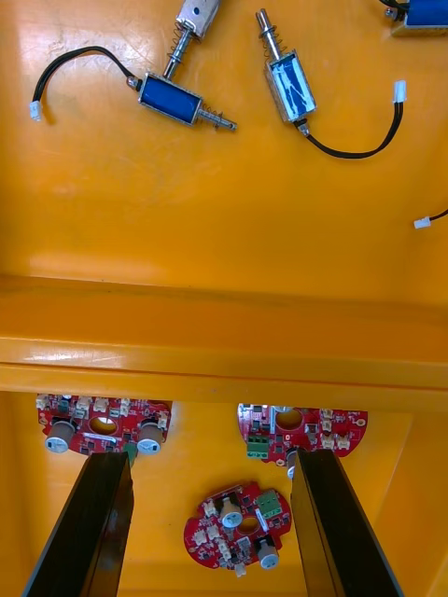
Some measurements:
[request] Is the distance from the camera to the spot at pixel (270, 65) smaller than the distance from the camera to the spot at pixel (105, 281)?
[reply] yes
[request] Relative to the spot at pixel (167, 428), how far back does the spot at pixel (245, 586) sit? No need to be exact.
[reply] By about 9 centimetres.
[request] Find the distance between the spot at pixel (31, 364) and the camera. No need to be exact.
[reply] 18 centimetres from the camera.
[request] how far between the spot at pixel (270, 65) and the spot at pixel (245, 586)
No need to be exact.
[reply] roughly 42 centimetres
[request] What depth does the camera see the spot at pixel (24, 362) at? No need to be exact.
[reply] Estimated at 18 centimetres.
[request] How far does the spot at pixel (31, 364) sit from the spot at pixel (20, 91)? No need to be exact.
[reply] That's roughly 14 centimetres.
[request] distance the spot at pixel (24, 362) and the spot at pixel (167, 428)
No need to be exact.
[reply] I'd say 12 centimetres.
[request] What's the z-distance of the spot at pixel (20, 91) from the camera? No need to be exact.
[reply] 19 centimetres or so.
